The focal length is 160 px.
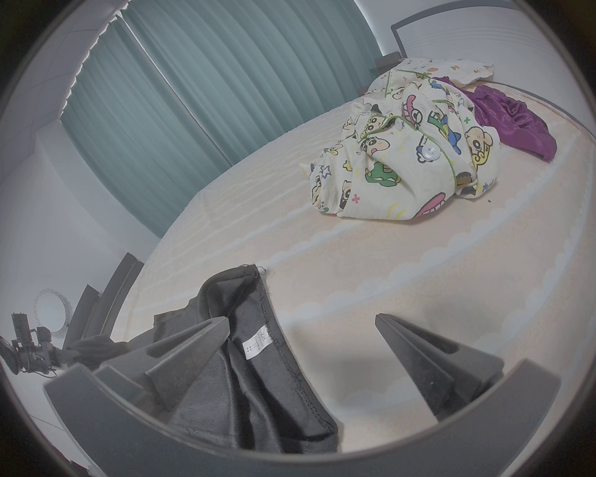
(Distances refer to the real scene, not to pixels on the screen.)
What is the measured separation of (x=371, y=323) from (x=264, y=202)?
28.6cm

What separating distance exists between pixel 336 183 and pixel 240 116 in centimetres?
143.8

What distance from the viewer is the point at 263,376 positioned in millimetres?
105

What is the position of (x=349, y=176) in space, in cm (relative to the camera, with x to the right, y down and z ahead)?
(6.3, -7.5, 18.1)

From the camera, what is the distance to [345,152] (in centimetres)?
21.2

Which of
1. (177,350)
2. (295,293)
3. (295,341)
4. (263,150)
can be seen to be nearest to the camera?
(177,350)

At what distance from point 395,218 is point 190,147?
69.17 inches

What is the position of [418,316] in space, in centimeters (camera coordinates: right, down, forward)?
(8.2, 5.2, 8.7)

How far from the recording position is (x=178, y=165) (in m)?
1.32

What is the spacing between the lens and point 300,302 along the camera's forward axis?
0.456 ft

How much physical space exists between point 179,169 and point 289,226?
1777 millimetres

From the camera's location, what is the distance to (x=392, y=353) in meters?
0.08

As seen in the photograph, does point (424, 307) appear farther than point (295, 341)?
No

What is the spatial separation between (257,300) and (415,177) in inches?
7.40

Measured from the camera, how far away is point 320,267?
0.15 meters

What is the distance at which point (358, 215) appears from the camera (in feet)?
0.52

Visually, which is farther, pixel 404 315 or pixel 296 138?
pixel 296 138

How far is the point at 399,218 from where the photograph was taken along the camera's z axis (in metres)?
0.13

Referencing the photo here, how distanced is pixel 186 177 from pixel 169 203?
0.45 m

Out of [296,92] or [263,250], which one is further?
[296,92]

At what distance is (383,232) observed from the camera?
0.14 m

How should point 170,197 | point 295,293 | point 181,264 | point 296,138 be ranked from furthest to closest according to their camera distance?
point 170,197 > point 296,138 > point 181,264 > point 295,293

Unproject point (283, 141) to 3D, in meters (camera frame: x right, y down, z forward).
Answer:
(-0.071, -0.487, 0.734)
